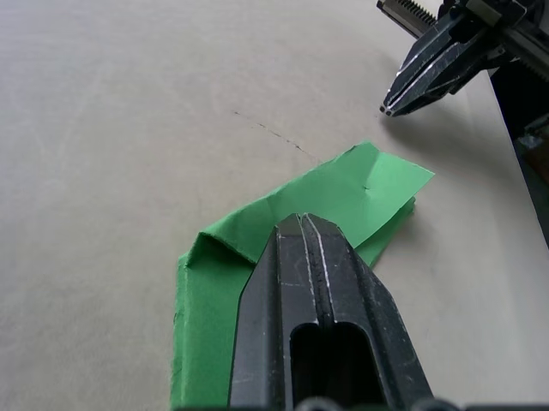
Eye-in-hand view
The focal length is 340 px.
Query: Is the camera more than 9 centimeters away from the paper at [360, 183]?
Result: Yep
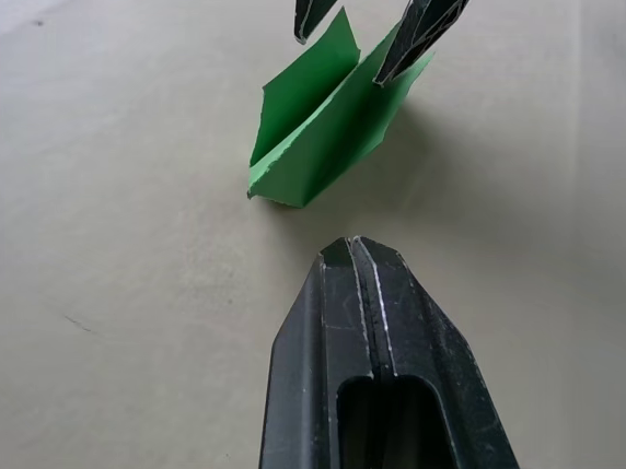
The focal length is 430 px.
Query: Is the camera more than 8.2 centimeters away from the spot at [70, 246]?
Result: Yep
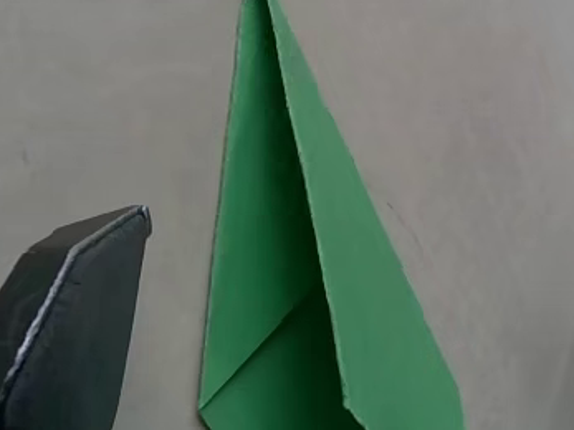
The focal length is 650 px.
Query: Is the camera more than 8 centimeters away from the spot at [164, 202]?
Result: Yep
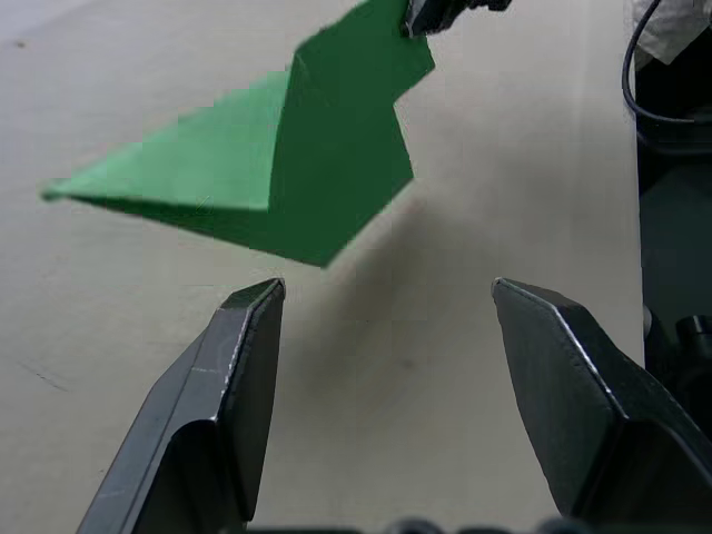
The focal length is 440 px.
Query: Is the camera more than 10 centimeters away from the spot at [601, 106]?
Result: Yep
